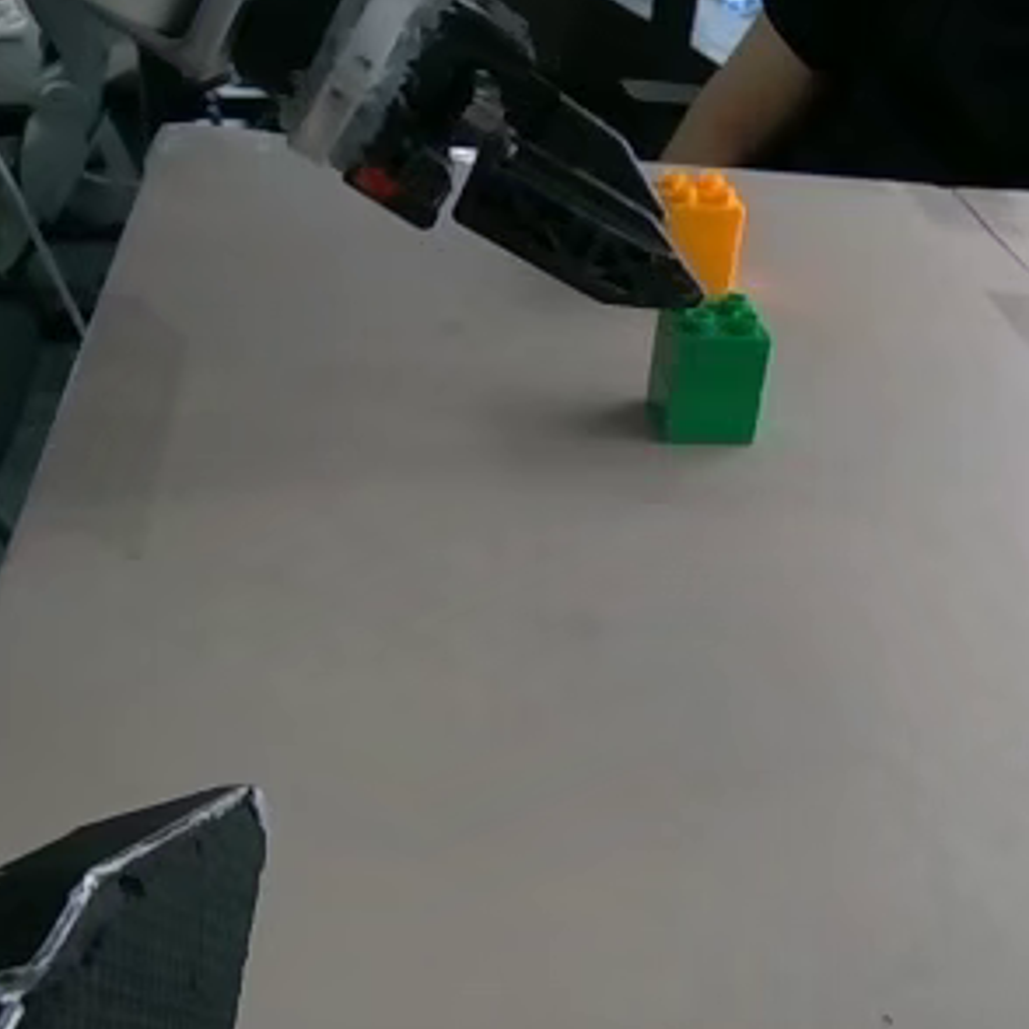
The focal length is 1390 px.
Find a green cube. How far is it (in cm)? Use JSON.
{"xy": [708, 355], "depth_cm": 44.4}
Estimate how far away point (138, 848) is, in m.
0.080
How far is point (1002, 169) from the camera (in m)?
0.918
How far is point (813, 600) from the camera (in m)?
0.390
